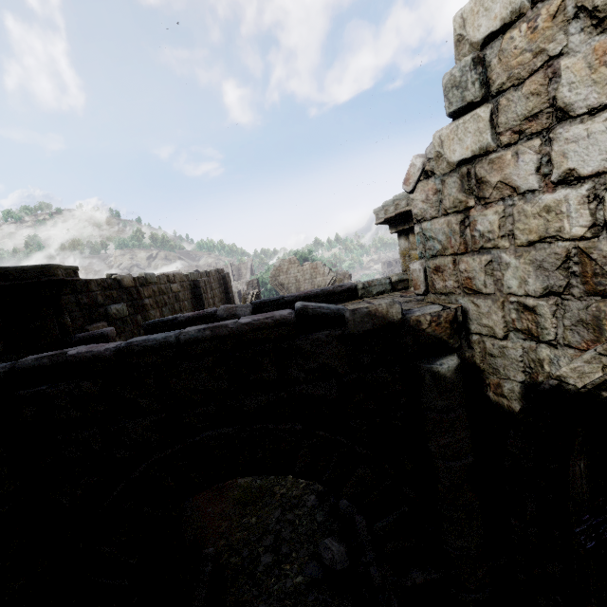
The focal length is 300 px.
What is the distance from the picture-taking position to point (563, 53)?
6.70ft

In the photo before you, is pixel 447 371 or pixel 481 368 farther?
pixel 481 368

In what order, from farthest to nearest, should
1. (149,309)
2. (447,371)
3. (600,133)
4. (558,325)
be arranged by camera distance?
1. (149,309)
2. (447,371)
3. (558,325)
4. (600,133)

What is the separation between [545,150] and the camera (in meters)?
2.25

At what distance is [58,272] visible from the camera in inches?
173

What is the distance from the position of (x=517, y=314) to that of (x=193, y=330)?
2.99m

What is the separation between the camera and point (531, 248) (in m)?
2.48

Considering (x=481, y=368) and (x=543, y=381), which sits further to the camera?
(x=481, y=368)

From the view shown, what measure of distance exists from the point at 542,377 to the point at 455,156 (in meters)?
2.12

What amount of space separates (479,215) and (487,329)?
110 centimetres

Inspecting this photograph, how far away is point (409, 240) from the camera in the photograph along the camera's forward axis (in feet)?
14.7

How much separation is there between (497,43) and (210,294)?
15197 mm

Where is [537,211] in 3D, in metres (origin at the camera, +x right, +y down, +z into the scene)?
(1.84, -0.72, 2.39)

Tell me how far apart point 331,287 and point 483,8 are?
3320 mm

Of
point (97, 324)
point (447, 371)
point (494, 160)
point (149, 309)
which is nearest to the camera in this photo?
point (494, 160)

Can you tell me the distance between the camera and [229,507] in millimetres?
7703

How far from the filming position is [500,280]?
2771 mm

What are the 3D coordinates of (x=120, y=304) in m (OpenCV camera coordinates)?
(-5.14, 0.04, 8.55)

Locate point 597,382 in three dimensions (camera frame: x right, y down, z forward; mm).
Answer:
(2227, 599, 2295)

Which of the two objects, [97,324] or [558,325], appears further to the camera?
[97,324]

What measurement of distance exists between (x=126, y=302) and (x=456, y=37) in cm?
949

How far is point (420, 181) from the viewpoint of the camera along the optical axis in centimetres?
333

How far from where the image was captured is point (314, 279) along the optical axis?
24812 mm
